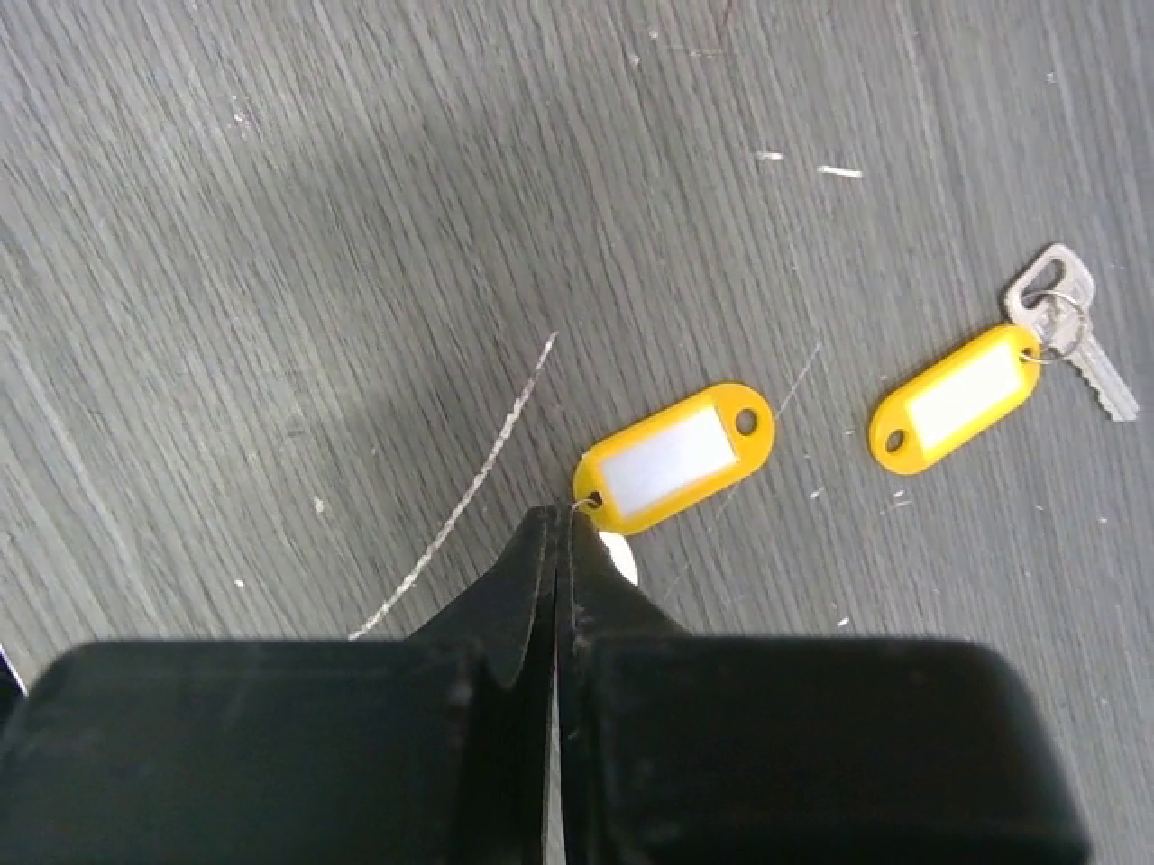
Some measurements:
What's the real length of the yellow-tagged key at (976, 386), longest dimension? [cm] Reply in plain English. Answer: Taking its longest dimension, the yellow-tagged key at (976, 386) measures about 4.9 cm.
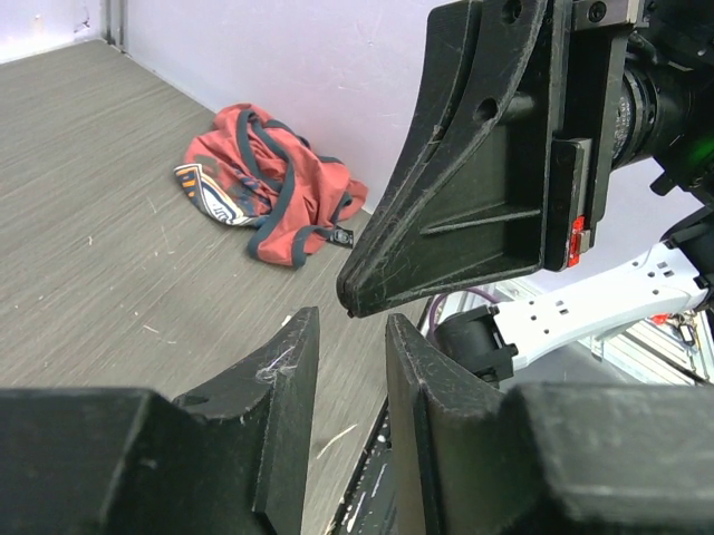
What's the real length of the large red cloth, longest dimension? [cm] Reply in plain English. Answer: Taking its longest dimension, the large red cloth measures about 24.9 cm.
